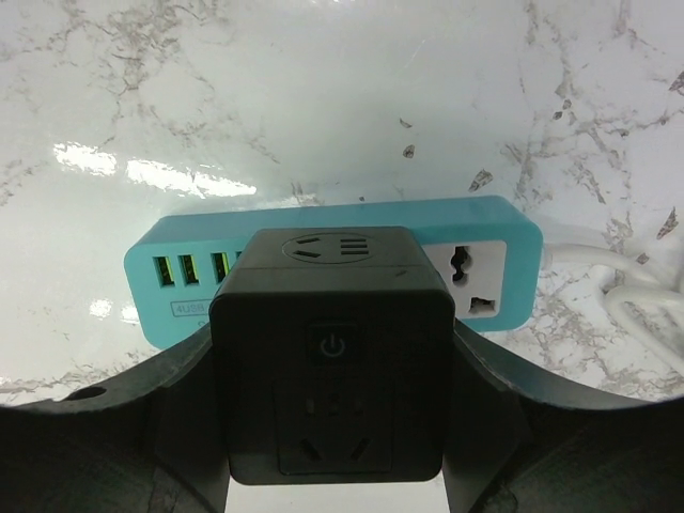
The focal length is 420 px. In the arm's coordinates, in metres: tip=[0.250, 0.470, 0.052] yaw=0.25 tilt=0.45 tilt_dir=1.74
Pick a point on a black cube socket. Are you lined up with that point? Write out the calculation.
Black cube socket: at (331, 317)
Where the gripper would land: (334, 315)
Gap right in the image ≈ -0.002 m
Gap up in the image ≈ 0.025 m
Image right, in the arm's axes = (cos(yaw), sin(yaw)) = (cos(0.25), sin(0.25)) = (0.969, 0.247)
Image up, in the arm's axes = (-sin(yaw), cos(yaw)) = (-0.247, 0.969)
Move = gap right × image right + gap up × image up = -0.002 × (0.969, 0.247) + 0.025 × (-0.247, 0.969) = (-0.008, 0.024) m
Target = tip + move = (0.250, 0.470) + (-0.008, 0.024) = (0.242, 0.494) m
Distance to move = √((-0.008)² + 0.024²) = 0.025 m
Lined up (within 0.02 m)? 0.025 ≥ 0.02, so no
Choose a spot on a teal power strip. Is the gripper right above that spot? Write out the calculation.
Teal power strip: at (176, 266)
Where the gripper would land: (334, 315)
Gap right in the image ≈ -0.058 m
Gap up in the image ≈ 0.014 m
Image right, in the arm's axes = (cos(yaw), sin(yaw)) = (cos(0.25), sin(0.25)) = (0.969, 0.247)
Image up, in the arm's axes = (-sin(yaw), cos(yaw)) = (-0.247, 0.969)
Move = gap right × image right + gap up × image up = -0.058 × (0.969, 0.247) + 0.014 × (-0.247, 0.969) = (-0.060, -0.001) m
Target = tip + move = (0.250, 0.470) + (-0.060, -0.001) = (0.190, 0.469) m
Distance to move = √((-0.060)² + (-0.001)²) = 0.060 m
Lined up (within 0.02 m)? 0.060 ≥ 0.02, so no
